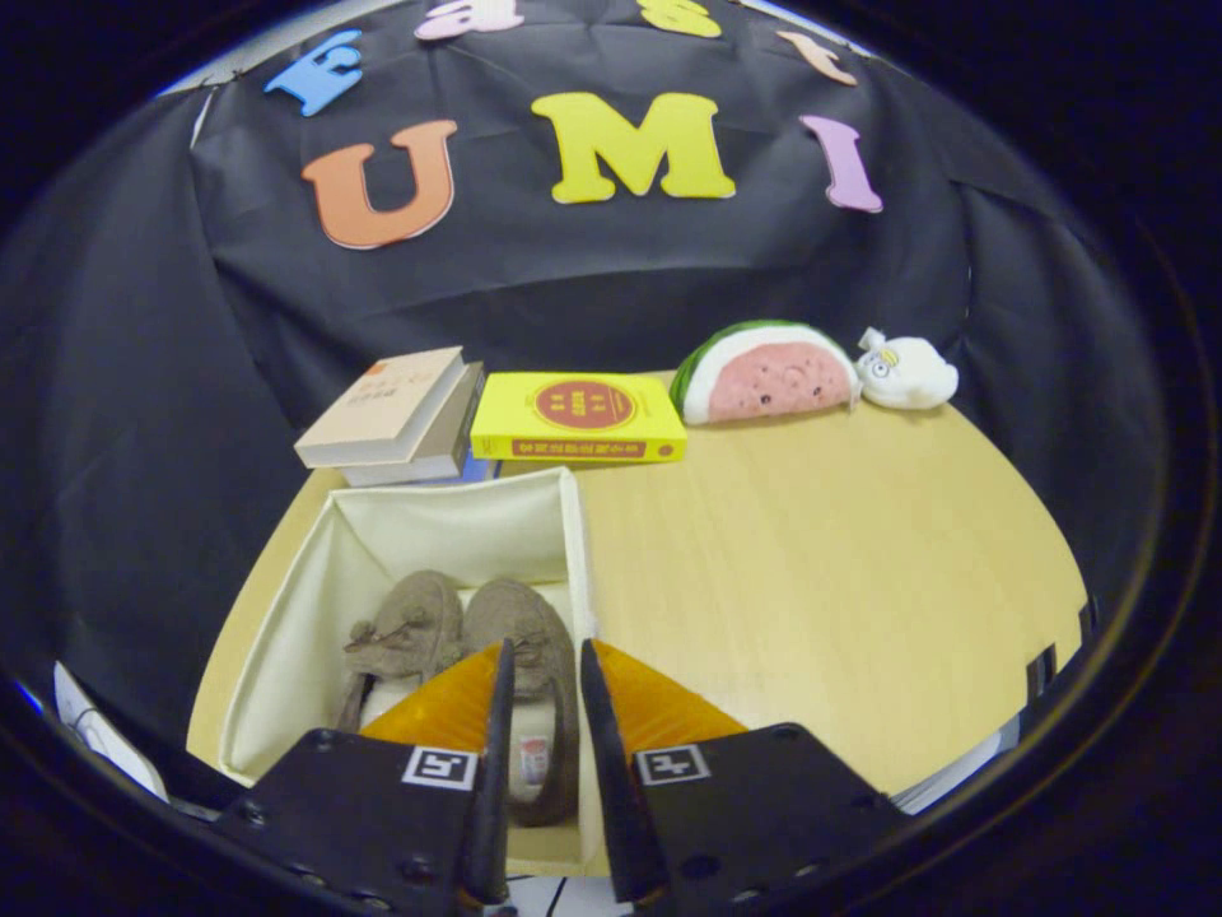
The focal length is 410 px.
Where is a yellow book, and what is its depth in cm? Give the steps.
Location: (581, 417)
Edge pixels: (477, 414), (679, 420)
Span in the image = sqrt((679 - 477)^2 + (420 - 414)^2) = 202 px
Actual span ≈ 26.3 cm
Distance = focal length * actual span / span in the image = 410 * 26.3 / 202 = 53.4 cm
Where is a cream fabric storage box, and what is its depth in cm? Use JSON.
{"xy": [290, 599], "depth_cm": 20.5}
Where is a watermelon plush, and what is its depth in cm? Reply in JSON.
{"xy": [768, 373], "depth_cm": 49.5}
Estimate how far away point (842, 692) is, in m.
0.219
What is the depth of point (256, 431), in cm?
76.8
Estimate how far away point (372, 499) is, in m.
0.273
